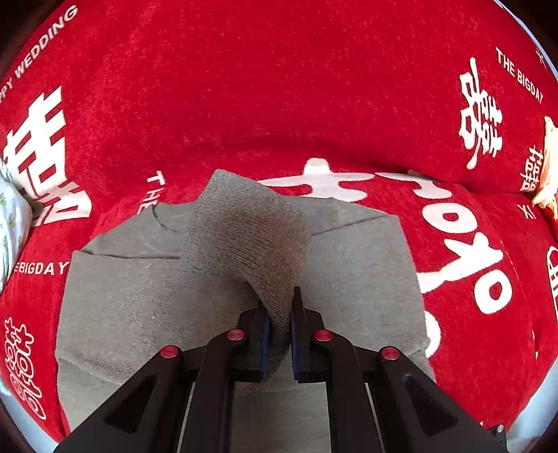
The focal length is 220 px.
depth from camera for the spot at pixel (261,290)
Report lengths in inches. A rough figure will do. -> 4in
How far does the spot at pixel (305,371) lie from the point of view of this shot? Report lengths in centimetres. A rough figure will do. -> 6cm
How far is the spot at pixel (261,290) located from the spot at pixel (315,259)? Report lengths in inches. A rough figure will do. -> 4in
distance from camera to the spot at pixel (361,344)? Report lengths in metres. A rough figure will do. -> 0.15m
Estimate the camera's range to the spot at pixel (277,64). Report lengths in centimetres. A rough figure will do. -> 17cm
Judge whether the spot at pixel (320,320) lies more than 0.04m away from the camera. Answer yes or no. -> Yes
